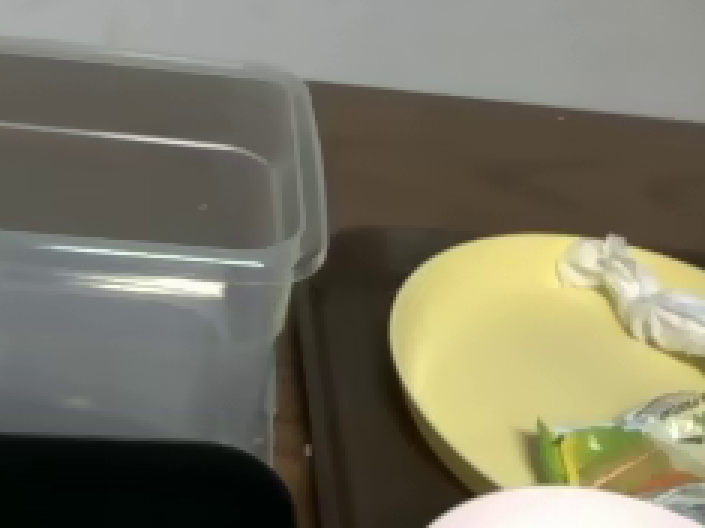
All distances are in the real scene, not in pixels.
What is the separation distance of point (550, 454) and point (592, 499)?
2.44 inches

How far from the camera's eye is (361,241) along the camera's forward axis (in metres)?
0.453

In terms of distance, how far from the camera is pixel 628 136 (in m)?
0.621

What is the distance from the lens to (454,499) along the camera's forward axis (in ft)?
1.093

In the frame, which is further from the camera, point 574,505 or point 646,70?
point 646,70

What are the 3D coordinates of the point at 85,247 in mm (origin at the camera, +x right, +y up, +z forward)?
(-68, 4, 241)

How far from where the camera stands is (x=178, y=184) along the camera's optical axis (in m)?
0.385

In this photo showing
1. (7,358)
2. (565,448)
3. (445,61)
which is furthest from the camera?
(445,61)

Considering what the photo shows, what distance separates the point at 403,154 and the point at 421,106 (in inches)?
2.74

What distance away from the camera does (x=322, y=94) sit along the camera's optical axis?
1.976 ft

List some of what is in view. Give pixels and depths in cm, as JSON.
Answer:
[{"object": "crumpled white scrap", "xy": [661, 313], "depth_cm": 42.2}]

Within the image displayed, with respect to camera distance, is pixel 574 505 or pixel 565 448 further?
pixel 565 448

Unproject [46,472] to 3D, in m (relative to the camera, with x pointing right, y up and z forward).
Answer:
(-0.089, -0.060, 0.276)

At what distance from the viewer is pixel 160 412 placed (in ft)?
0.975

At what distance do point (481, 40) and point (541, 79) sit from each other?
0.161 ft

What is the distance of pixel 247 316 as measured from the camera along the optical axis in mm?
263

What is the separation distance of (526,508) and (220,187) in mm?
175

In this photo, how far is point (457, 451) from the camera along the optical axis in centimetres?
33.3
